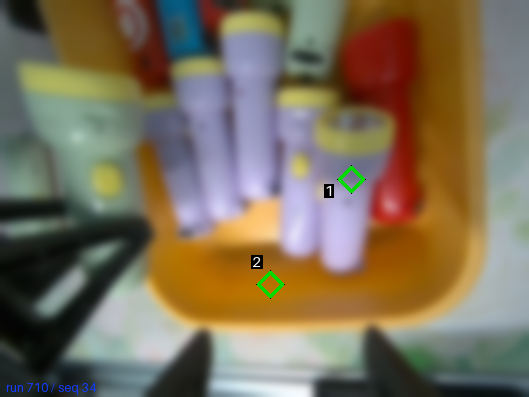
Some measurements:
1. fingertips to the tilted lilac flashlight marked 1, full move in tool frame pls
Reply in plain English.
Along the gripper's own axes, the tilted lilac flashlight marked 1 is offset from the fingertips by 1.6 inches right, 1.6 inches up and 2.5 inches forward.
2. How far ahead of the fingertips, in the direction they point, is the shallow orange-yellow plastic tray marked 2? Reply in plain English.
Moving straight along its axis, the tool tip reaches the level of the shallow orange-yellow plastic tray marked 2 after 3.8 inches.
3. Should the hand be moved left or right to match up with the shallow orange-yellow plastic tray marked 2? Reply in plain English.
Relative to my fingers, the shallow orange-yellow plastic tray marked 2 is on my left.
